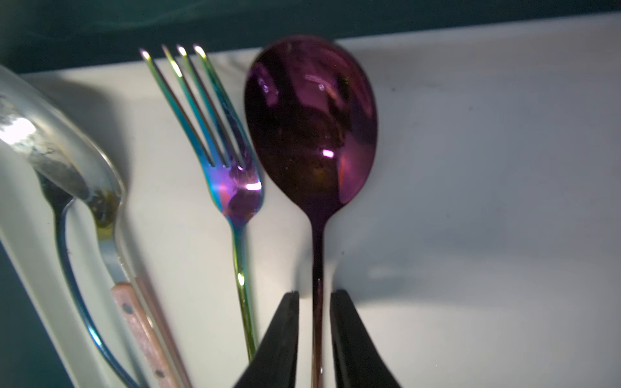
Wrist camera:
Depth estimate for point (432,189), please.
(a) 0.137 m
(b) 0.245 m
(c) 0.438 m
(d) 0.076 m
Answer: d
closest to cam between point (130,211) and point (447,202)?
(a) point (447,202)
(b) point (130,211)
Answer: a
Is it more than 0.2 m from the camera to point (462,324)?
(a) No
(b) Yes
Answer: a
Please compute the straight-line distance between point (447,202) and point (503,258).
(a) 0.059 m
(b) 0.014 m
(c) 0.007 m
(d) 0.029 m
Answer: d
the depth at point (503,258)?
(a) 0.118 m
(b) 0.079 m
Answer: b
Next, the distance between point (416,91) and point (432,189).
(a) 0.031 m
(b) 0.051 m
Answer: a
